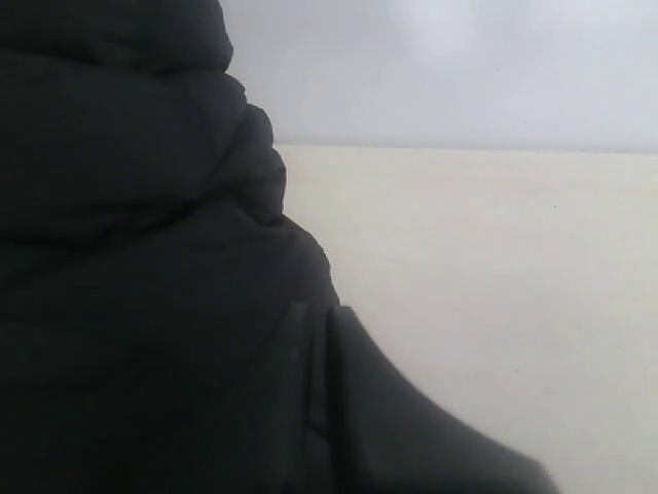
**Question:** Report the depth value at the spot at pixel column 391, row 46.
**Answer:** Approx. 60.6 centimetres.

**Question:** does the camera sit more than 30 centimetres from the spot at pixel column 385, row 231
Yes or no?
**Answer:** Yes.

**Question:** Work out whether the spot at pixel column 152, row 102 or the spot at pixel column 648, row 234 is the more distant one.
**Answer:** The spot at pixel column 648, row 234.

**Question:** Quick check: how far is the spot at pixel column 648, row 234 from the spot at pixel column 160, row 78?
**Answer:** Approx. 52.5 centimetres.

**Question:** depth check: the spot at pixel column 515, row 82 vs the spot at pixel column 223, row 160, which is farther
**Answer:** The spot at pixel column 515, row 82.

